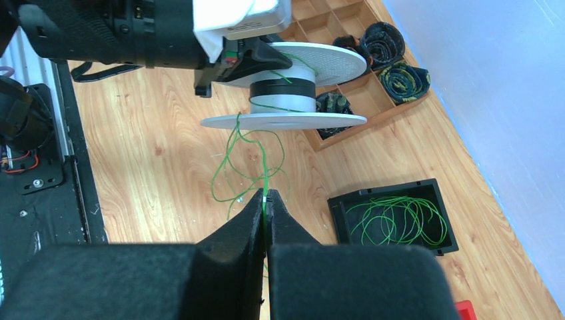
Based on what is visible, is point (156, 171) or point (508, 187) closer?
point (156, 171)

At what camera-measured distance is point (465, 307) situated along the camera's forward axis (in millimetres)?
427

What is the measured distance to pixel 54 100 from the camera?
0.526m

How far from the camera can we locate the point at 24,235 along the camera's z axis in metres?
0.451

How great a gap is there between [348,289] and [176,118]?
1.836ft

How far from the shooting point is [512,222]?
56.0 centimetres

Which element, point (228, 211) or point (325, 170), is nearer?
point (228, 211)

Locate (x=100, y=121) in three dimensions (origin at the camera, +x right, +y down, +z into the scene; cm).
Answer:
(-33.1, -6.9, 52.5)

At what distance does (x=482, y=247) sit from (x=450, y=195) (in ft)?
0.359

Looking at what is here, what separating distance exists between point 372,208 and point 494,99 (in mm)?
297

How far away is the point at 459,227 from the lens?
0.547 metres

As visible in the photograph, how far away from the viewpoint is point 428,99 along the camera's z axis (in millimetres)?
624

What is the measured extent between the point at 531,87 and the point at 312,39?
402 millimetres

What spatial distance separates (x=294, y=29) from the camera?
0.603 meters

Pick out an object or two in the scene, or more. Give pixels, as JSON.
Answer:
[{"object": "cables", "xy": [264, 173]}]

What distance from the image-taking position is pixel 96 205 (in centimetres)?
48.6

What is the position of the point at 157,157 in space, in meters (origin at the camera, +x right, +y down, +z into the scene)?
(-0.222, -0.002, 0.518)

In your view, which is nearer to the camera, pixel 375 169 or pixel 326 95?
pixel 326 95
